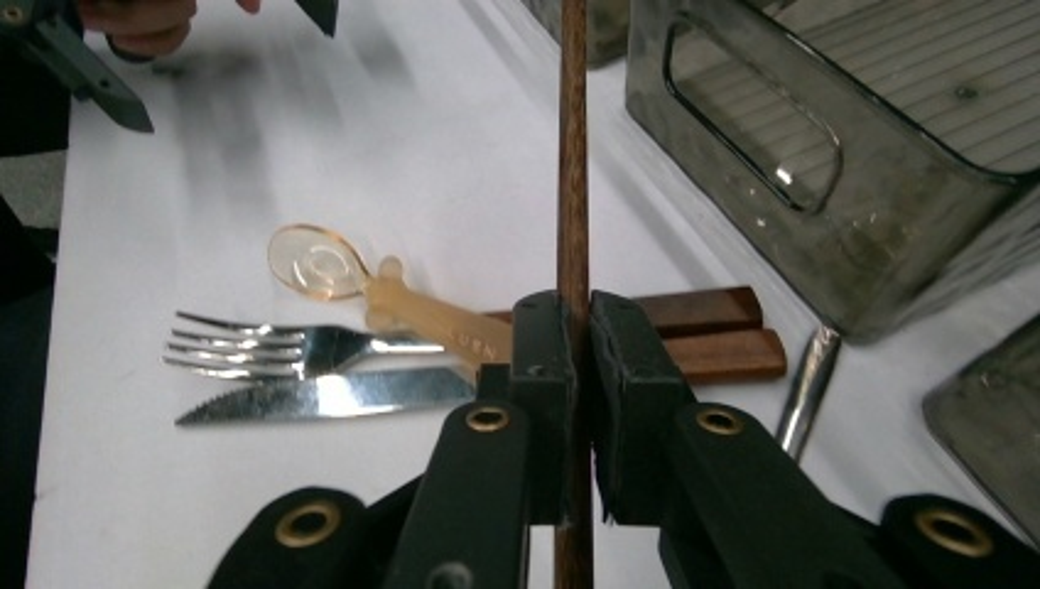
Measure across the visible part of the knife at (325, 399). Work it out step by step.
Real size ~ 1.5 cm
Edge pixels: (323, 376), (327, 417)
Size in pixels = sqrt((327 - 323)**2 + (417 - 376)**2) = 41 px
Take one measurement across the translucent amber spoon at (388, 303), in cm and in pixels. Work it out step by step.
Real size ~ 2.1 cm
Edge pixels: (375, 330), (402, 278)
Size in pixels = sqrt((402 - 375)**2 + (330 - 278)**2) = 59 px
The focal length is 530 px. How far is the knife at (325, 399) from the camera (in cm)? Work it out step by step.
Depth = focal length * real size / size in pixels = 530 * 1.5 / 41 = 19.4 cm
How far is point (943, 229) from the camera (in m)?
0.13
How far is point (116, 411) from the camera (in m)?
0.19
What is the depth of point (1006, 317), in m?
0.17
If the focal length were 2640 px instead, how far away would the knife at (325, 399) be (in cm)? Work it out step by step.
Depth = focal length * real size / size in pixels = 2640 * 1.5 / 41 = 96.6 cm
